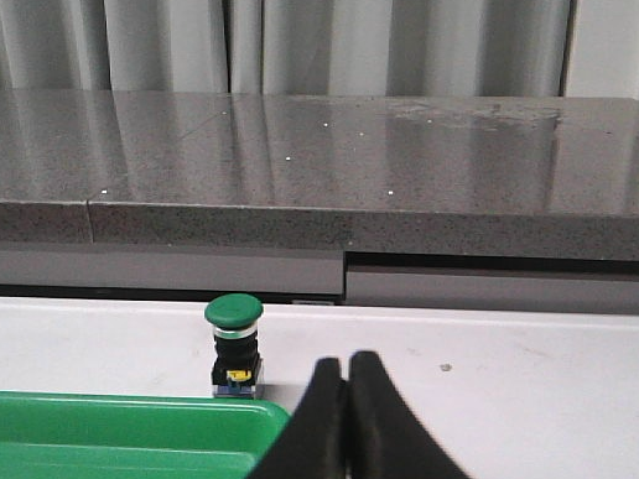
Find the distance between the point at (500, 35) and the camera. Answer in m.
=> 1.064 m
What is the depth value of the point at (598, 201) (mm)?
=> 536 mm
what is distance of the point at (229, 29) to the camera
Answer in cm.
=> 110.1 cm
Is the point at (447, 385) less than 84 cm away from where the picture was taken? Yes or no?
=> yes
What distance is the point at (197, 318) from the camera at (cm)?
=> 54.8 cm
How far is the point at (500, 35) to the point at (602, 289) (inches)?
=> 26.2 in
